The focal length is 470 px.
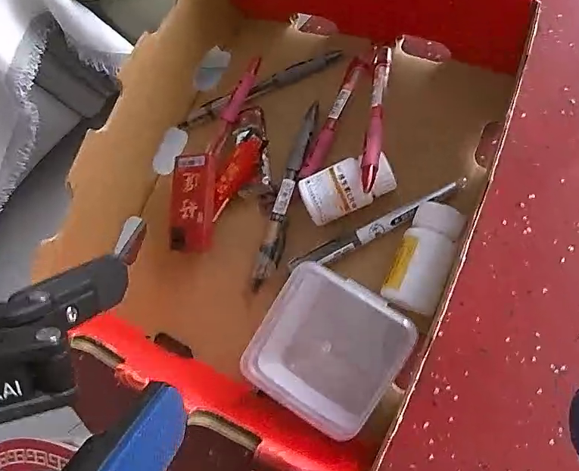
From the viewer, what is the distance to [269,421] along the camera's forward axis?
0.842 feet

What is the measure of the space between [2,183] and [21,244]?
8.55 inches

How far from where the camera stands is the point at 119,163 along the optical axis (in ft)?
1.068

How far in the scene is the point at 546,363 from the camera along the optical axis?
0.826 ft

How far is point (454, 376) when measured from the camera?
0.884ft

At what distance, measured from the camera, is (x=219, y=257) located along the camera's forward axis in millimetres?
336

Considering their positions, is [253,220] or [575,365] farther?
[253,220]

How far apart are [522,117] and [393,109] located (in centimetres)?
9.2

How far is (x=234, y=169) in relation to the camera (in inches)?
12.68

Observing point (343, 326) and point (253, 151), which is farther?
point (253, 151)

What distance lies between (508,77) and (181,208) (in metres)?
0.253

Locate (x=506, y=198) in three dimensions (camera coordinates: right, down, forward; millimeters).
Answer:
(141, -26, 283)

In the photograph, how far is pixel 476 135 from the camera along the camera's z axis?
0.975 ft

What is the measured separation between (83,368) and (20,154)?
72.3 cm

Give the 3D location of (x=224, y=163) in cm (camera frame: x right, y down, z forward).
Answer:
(-5.0, -5.4, 35.0)

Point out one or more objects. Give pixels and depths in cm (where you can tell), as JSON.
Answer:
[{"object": "red packet", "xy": [192, 204], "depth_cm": 32.3}, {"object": "clear plastic container", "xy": [329, 347]}, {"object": "yellow-labelled bottle", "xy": [424, 255], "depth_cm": 25.8}]

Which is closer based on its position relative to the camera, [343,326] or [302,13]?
[343,326]

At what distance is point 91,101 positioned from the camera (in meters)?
0.956
